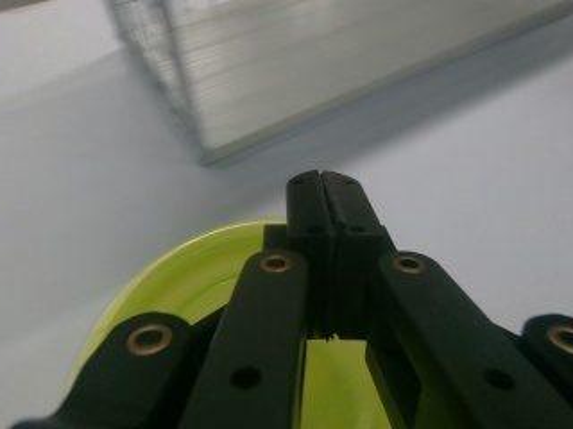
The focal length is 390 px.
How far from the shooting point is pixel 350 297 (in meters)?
0.09

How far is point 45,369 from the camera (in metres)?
0.17

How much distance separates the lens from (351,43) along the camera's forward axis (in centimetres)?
29.2

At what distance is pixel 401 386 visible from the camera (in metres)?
0.07

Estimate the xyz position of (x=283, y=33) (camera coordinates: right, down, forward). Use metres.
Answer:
(-0.002, -0.141, 0.301)

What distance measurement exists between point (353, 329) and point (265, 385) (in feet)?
0.13

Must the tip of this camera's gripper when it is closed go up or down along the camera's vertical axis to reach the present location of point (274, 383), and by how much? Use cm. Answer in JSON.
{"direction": "down", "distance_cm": 2.0}

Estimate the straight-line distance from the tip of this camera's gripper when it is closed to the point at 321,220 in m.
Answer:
0.02

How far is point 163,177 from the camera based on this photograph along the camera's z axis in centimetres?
23.5

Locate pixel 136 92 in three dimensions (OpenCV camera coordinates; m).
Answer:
(-0.107, -0.088, 0.280)

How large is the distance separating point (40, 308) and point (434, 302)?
0.19 meters

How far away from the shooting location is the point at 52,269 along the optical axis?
201mm

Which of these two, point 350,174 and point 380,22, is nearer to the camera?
point 350,174

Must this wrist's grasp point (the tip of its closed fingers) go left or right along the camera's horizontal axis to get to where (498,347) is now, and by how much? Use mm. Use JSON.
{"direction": "right", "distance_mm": 19}

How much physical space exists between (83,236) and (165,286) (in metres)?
0.11

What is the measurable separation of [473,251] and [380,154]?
0.08 m

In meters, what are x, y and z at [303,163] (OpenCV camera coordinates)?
(0.011, -0.032, 0.242)

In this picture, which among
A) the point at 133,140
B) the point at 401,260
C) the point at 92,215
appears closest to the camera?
the point at 401,260

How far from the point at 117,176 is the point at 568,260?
0.26 m

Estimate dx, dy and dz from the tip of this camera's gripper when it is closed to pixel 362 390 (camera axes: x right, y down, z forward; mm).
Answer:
(20, 72, 51)

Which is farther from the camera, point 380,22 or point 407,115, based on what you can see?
point 380,22

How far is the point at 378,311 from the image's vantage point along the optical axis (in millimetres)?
78

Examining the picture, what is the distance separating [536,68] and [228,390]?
0.35 m

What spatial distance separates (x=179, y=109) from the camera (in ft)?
0.83

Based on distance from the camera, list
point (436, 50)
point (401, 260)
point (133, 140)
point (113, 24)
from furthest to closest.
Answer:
1. point (113, 24)
2. point (436, 50)
3. point (133, 140)
4. point (401, 260)

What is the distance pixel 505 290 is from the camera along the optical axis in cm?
19.3

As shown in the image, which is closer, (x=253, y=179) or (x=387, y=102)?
(x=253, y=179)
